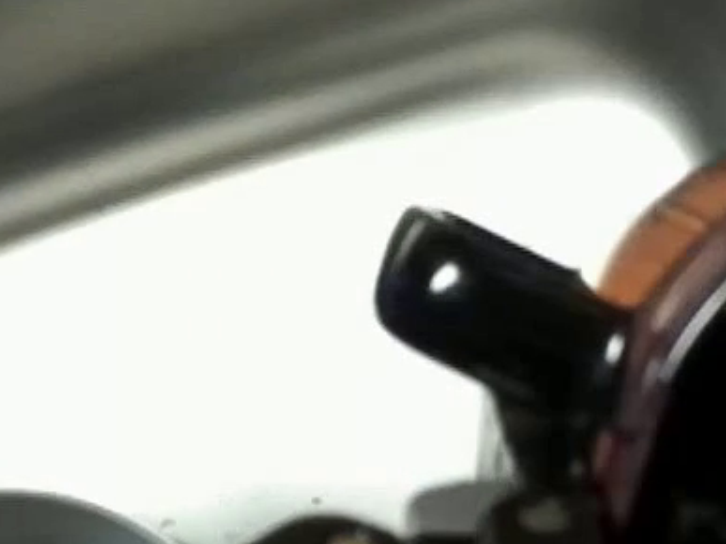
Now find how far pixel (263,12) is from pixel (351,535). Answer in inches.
Around 14.6 inches.
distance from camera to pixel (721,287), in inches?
It's about 5.7 inches away.
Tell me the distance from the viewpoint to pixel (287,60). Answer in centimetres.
I'd say 48.7 centimetres.
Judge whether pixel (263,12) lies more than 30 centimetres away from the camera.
yep
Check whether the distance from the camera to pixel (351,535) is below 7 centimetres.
nope
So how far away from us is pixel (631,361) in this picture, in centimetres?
It's 14.9 centimetres away.
